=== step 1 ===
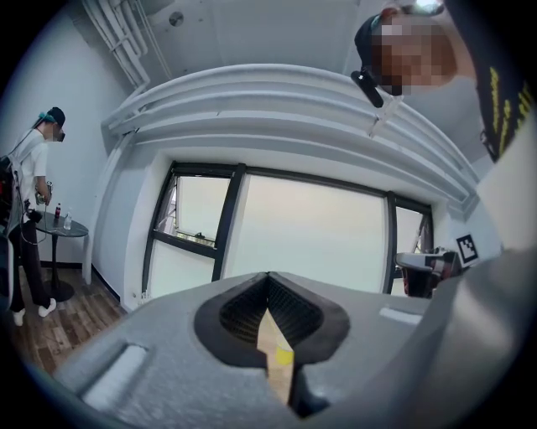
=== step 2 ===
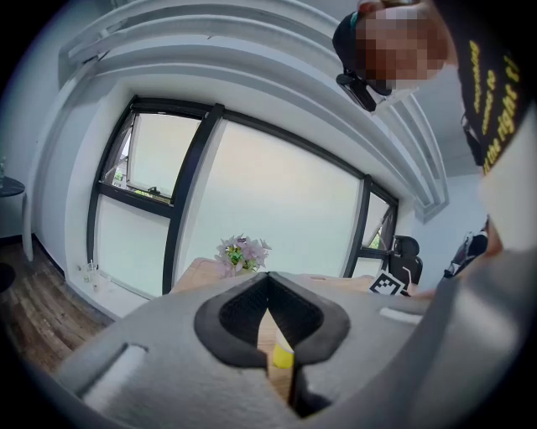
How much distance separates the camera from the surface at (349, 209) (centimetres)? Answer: 123.6
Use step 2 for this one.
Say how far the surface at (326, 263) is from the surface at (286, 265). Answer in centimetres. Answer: 45.4
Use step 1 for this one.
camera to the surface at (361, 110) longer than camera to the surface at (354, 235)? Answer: No
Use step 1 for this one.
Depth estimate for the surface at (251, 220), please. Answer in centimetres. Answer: 118.6
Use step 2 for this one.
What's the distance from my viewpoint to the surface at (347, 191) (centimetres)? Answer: 122.5
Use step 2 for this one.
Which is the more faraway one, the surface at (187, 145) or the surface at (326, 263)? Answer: surface at (326, 263)
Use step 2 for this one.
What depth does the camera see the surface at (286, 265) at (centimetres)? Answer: 106.5
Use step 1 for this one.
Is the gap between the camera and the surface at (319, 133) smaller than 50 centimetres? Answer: No
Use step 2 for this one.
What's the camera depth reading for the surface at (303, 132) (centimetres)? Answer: 93.3
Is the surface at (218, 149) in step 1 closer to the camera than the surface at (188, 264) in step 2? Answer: No
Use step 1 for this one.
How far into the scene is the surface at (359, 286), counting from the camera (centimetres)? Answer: 98.8
